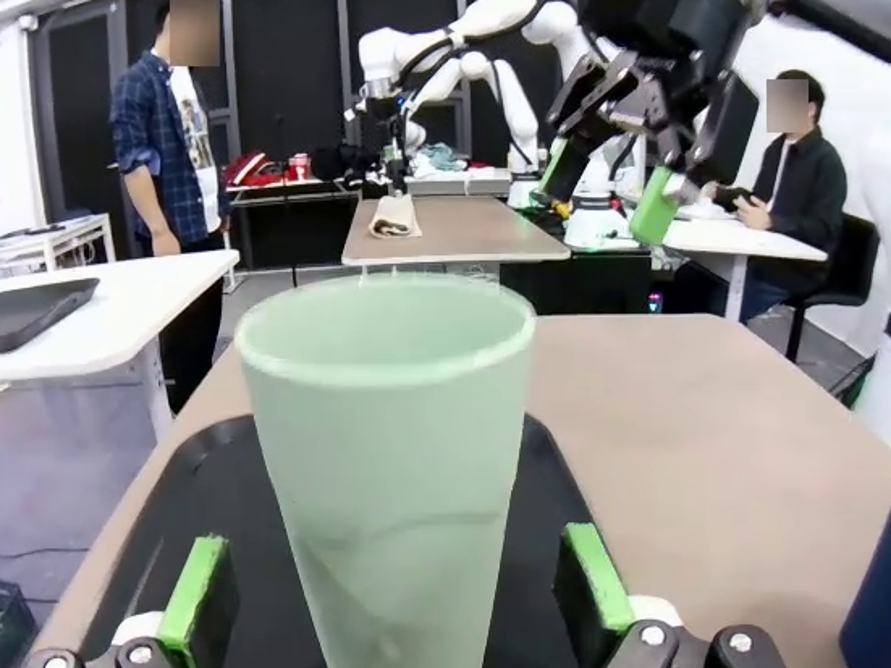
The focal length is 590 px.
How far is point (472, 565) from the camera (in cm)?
18.1
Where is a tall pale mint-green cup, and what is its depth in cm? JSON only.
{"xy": [387, 380], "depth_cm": 13.4}
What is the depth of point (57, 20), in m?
3.677
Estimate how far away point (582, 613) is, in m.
0.114
